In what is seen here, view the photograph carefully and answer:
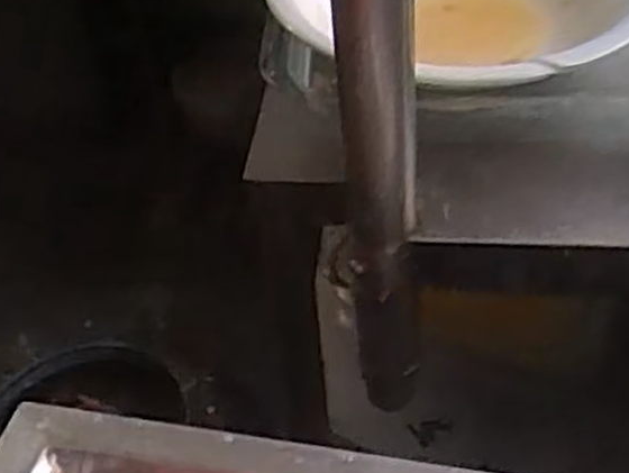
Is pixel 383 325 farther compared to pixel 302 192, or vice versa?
pixel 302 192

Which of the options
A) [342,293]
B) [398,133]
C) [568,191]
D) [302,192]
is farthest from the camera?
[302,192]

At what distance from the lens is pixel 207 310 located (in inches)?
87.48

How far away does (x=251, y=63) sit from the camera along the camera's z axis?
193.4 centimetres

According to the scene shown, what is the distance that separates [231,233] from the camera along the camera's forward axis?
7.125ft

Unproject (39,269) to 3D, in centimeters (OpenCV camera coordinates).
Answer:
(-71.1, 8.4, 230.0)

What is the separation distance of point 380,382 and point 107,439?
23.3 cm

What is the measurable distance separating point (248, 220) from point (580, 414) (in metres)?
1.21

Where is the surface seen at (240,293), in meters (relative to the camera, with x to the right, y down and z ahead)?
(-0.183, 0.142, 2.216)

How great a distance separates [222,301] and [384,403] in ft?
4.89

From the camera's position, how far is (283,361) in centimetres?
224.1

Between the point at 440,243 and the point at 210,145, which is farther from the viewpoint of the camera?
the point at 210,145

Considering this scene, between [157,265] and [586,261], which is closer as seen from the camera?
[586,261]

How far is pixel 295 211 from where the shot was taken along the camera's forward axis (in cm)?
210.8

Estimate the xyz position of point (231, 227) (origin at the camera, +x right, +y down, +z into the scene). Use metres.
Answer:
(-0.201, -0.022, 2.166)

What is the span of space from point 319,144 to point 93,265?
5.467 feet

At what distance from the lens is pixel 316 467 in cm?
56.1

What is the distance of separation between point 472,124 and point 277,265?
1.54m

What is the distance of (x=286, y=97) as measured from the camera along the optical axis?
689mm

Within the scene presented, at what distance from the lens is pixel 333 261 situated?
120.7cm

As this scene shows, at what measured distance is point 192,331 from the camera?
222.2 cm

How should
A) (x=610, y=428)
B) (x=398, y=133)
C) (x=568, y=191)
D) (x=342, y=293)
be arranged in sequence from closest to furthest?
(x=398, y=133)
(x=568, y=191)
(x=610, y=428)
(x=342, y=293)

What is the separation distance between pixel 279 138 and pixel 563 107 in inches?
8.77
